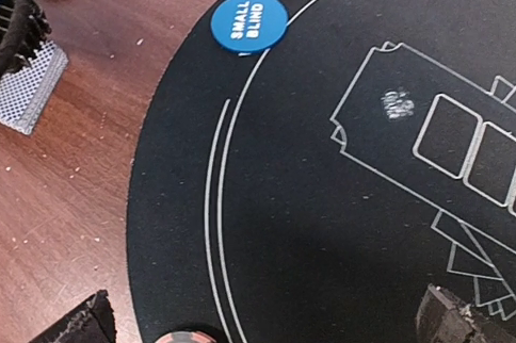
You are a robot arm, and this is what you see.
how to center the jaws on the blue disc? left or right, up or down, how much
Give it in mm. -> 11 mm to the left and 57 mm up to line up with the blue disc.
remaining gripper advance to the blue disc? Give it in mm. -> I'd say 170 mm.
